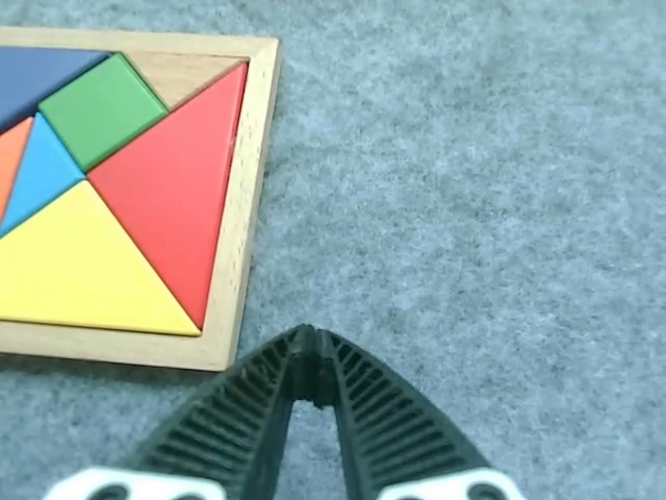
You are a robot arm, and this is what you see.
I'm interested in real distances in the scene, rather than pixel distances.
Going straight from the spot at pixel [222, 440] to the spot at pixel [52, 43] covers 16.6 centimeters.
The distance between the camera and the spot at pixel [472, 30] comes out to 18.1 centimeters.
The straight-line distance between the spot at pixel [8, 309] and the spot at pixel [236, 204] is 7.7 centimeters.
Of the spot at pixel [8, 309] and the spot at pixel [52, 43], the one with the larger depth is the spot at pixel [52, 43].
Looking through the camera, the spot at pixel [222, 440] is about 8.7 centimeters away.
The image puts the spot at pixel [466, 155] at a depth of 16.5 centimeters.
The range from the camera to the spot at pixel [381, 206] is 16.1 centimeters.
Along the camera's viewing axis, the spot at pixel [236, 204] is 15.4 centimeters out.
